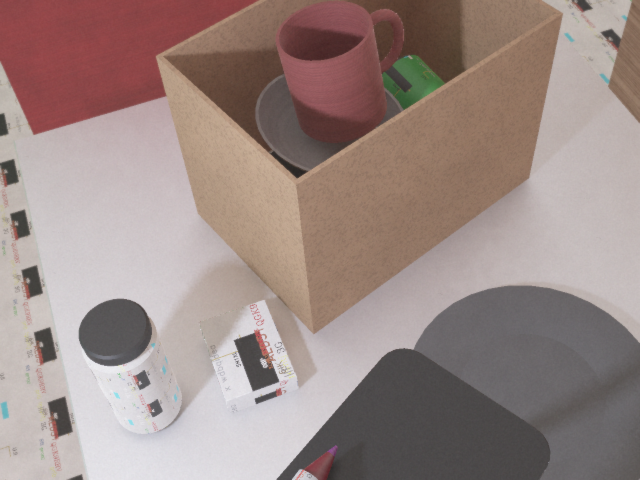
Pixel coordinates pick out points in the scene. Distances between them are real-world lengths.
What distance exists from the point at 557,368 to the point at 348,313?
0.664ft

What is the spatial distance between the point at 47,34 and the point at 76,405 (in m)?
0.649

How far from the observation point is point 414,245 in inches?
33.77

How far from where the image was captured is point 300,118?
2.613 feet

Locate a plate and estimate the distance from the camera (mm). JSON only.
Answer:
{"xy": [549, 373], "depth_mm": 791}

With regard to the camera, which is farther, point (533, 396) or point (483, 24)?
point (483, 24)

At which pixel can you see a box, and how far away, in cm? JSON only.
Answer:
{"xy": [248, 356], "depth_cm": 79.4}

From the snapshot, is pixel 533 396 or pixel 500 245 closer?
pixel 533 396

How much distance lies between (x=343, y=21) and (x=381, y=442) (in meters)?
0.417

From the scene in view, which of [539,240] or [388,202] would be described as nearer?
[388,202]

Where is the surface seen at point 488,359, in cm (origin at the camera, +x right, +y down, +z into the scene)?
(15.6, 11.1, 80.3)

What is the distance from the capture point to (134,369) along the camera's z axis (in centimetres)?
68.9

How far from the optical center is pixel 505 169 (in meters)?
0.886

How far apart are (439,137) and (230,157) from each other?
18.3cm

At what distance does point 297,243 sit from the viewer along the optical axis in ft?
2.394

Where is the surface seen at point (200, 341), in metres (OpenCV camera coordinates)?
(-0.115, 0.098, 0.837)

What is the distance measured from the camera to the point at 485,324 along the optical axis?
82.0cm

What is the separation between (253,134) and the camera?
90.6 centimetres

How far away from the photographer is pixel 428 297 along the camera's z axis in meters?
0.853
